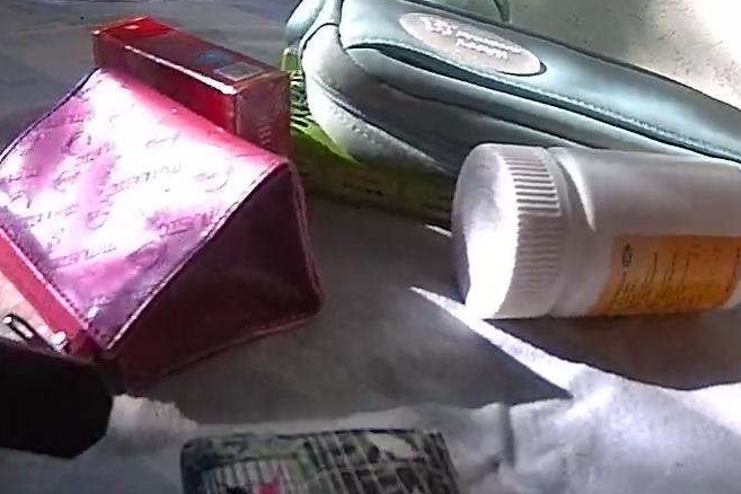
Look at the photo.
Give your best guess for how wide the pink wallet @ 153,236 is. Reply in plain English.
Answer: The pink wallet @ 153,236 measures 7.5 cm across.
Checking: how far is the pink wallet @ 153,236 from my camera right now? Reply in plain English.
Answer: Looking through the camera, the pink wallet @ 153,236 is about 20.8 cm away.
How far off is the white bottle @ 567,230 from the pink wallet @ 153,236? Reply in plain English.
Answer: The segment joining the pink wallet @ 153,236 and the white bottle @ 567,230 has a length of 10.9 cm.
